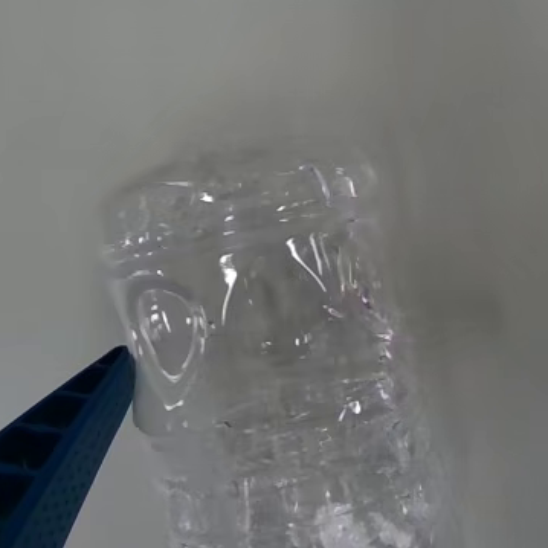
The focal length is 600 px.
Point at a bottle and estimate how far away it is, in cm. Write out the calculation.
Pixel: (274, 414)
Opposite edges: (152, 449), (409, 395)
Size in pixels = √((409 - 152)² + (449 - 395)²) = 263 px
True size ≈ 7.5 cm
Depth = focal length · true size / size in pixels = 600 · 7.5 / 263 = 17.1 cm
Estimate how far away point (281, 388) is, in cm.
16.6
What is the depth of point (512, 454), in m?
0.16
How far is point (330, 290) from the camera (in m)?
0.17
